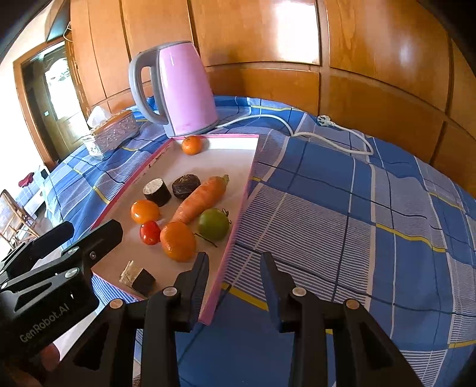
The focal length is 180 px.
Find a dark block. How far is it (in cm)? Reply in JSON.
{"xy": [140, 278], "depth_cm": 14.2}
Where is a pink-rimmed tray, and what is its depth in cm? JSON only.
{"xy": [238, 214], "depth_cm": 18.1}
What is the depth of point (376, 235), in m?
0.180
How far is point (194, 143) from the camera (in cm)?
31.5
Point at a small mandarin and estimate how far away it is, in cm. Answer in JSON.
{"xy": [191, 145], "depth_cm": 31.4}
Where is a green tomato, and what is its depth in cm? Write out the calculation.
Position in the image: (213, 223)
Opposite edges: (204, 239), (222, 209)
Size in pixels = sqrt((222 - 204)^2 + (239 - 209)^2) = 35 px
True size ≈ 3.7 cm
Depth = focal length * true size / size in pixels = 180 * 3.7 / 35 = 19.0 cm
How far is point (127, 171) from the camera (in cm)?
32.8
